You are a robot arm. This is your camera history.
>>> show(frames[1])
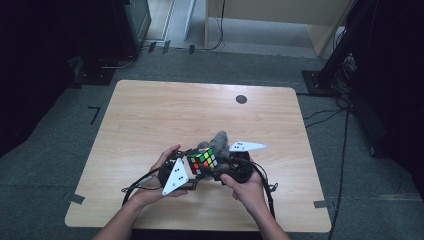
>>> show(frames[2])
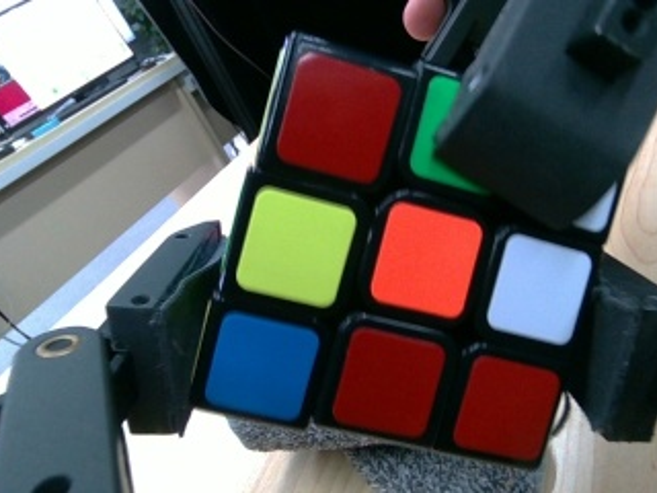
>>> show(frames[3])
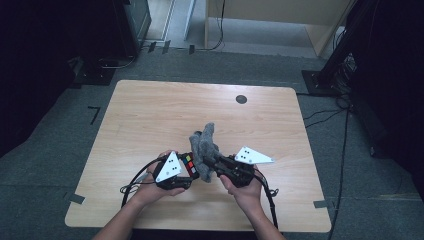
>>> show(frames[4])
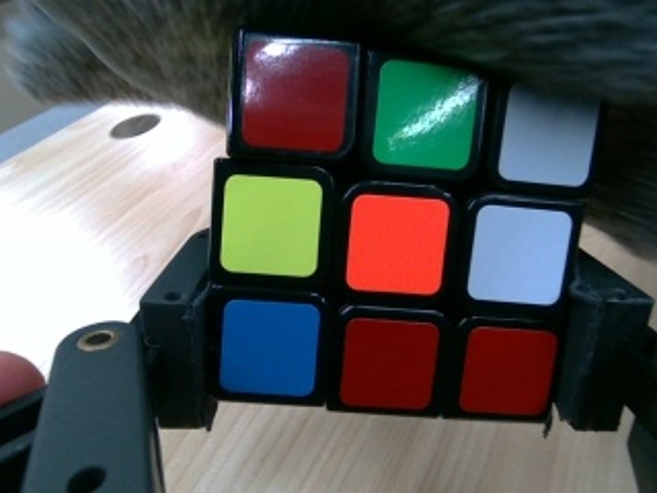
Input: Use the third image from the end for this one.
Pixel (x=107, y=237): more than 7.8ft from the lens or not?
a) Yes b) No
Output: b)
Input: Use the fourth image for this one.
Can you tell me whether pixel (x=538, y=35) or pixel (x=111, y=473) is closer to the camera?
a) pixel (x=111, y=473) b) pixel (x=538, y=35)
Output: a)
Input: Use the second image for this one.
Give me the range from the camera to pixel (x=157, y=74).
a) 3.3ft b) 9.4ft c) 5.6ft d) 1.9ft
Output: c)
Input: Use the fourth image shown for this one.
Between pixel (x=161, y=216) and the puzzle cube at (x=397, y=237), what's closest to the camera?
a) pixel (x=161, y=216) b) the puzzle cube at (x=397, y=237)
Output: b)
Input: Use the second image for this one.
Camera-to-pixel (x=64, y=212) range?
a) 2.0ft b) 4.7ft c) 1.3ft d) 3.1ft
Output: b)
